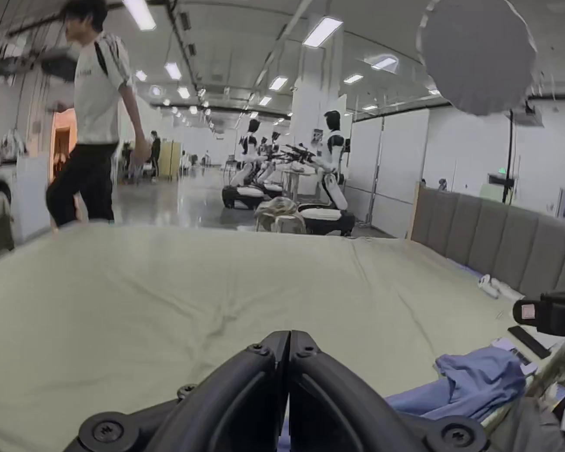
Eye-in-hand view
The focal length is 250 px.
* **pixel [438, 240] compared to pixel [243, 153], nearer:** pixel [438, 240]
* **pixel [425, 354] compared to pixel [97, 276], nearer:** pixel [425, 354]
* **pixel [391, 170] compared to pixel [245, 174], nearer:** pixel [391, 170]
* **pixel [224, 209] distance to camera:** 407 centimetres
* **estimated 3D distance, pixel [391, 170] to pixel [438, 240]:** 238 centimetres
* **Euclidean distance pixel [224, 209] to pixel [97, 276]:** 356 centimetres
